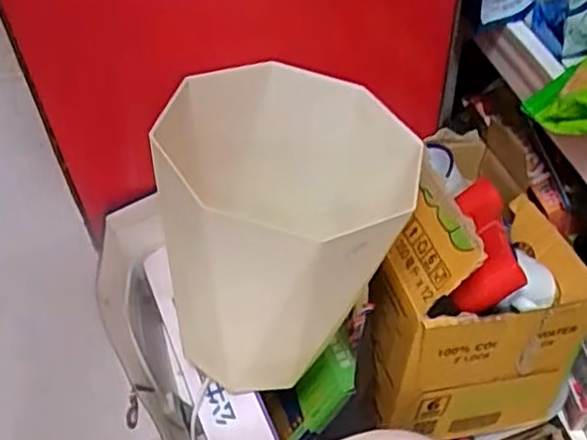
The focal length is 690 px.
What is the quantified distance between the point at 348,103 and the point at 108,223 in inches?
10.65

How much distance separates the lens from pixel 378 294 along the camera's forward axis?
620 millimetres

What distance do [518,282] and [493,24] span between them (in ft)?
0.856

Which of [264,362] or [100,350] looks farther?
[100,350]

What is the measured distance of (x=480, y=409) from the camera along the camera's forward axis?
0.673 meters

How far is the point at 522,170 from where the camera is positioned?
702 mm

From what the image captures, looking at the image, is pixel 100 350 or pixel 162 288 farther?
pixel 100 350

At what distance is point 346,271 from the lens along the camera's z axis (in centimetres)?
50.1

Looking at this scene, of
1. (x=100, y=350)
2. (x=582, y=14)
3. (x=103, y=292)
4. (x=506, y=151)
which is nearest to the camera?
(x=582, y=14)

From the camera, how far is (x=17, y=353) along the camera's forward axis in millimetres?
1122

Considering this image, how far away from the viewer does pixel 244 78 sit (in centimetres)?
56.4

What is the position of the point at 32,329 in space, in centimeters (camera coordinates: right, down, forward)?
(-42.0, 17.7, 112.4)

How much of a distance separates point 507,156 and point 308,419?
340mm

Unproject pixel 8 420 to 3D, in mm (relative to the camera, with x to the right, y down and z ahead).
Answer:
(-451, 317, 1104)

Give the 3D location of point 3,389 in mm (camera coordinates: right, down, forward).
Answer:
(-463, 272, 1118)

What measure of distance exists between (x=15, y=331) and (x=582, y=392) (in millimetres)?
857

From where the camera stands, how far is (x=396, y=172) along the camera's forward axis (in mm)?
570

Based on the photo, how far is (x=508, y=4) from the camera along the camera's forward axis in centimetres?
65.2

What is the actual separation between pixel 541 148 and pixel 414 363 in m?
0.279

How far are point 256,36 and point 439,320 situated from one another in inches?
13.41

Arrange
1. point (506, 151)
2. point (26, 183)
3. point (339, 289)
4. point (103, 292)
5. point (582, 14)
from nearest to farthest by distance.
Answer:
1. point (339, 289)
2. point (582, 14)
3. point (103, 292)
4. point (506, 151)
5. point (26, 183)

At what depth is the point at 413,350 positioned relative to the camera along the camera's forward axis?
1.918 ft

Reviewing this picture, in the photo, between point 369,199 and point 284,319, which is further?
point 369,199
